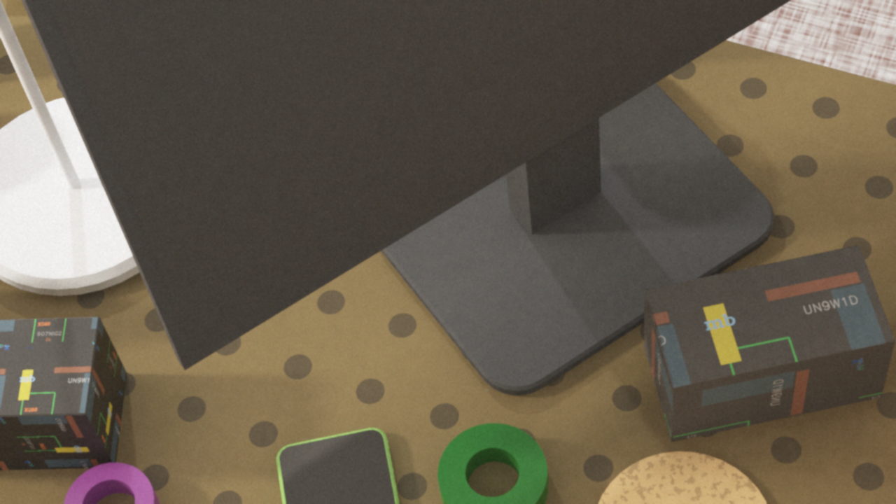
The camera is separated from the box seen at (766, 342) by 41 in.
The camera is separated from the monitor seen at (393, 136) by 39 in.
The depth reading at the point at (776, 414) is 43 in.
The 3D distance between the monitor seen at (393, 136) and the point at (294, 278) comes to 4 in.
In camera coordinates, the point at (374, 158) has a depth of 39 in.
